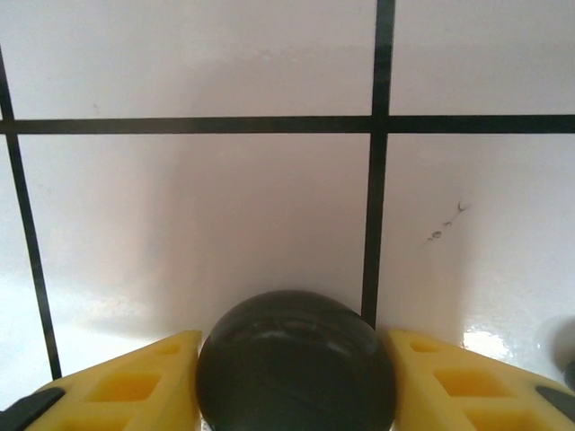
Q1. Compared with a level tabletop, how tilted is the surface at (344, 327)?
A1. 71°

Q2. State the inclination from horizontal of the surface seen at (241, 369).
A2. 16°

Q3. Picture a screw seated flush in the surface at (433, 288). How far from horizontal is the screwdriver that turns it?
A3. 90°

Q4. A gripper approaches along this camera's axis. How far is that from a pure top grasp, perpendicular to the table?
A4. 17°

